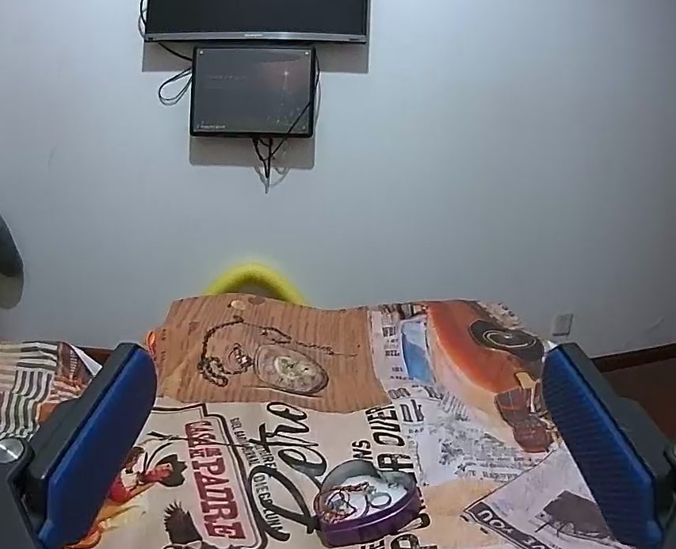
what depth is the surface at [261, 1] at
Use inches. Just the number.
53.4
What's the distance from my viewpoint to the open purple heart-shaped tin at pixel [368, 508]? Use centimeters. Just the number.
44.3
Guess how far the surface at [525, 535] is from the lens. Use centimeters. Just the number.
39.8
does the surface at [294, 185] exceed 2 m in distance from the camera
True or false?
false
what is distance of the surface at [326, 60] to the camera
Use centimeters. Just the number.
149.4
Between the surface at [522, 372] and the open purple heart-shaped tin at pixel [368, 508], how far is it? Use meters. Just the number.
0.506
